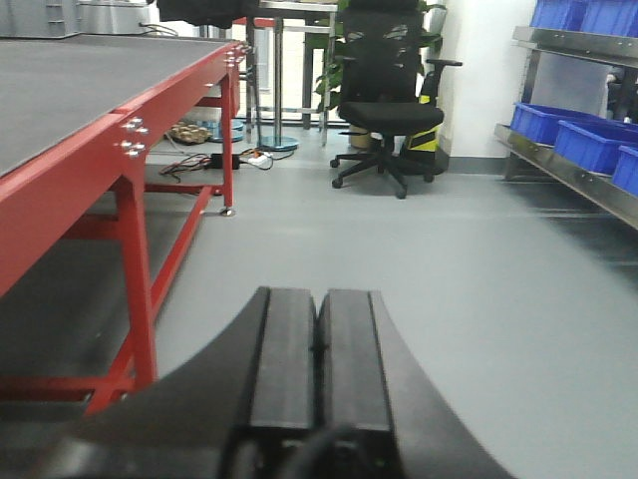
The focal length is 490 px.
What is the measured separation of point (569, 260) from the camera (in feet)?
6.78

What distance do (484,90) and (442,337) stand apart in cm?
188.8

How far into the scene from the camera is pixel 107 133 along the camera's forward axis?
2.654 feet

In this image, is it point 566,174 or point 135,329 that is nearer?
point 135,329

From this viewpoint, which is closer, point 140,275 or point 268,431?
point 268,431

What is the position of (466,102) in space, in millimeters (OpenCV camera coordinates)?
(949, -685, 2975)

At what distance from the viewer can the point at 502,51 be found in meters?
2.85

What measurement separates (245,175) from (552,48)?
1752 mm

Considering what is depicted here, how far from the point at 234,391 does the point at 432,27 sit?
143.52 inches

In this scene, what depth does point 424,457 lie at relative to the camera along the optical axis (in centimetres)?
7.0

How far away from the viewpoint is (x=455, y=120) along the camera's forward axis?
3021mm

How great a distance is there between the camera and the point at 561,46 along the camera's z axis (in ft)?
7.50

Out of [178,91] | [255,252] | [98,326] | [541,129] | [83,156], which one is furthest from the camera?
[541,129]

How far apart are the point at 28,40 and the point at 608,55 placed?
2.25 m

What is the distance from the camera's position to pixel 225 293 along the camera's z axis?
5.780ft

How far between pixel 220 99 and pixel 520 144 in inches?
62.10

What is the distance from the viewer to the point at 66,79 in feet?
2.80

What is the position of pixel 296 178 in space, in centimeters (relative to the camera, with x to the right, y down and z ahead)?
(-6.9, -22.7, 292.4)

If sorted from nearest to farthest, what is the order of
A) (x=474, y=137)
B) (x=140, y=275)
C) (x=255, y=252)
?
(x=140, y=275) < (x=255, y=252) < (x=474, y=137)

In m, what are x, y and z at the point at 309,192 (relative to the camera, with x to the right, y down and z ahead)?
(0.007, -0.134, 2.716)

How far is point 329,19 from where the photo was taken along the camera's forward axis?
3267 millimetres

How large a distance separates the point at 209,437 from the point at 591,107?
3.40m

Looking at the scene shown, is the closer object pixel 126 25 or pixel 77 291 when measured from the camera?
pixel 77 291
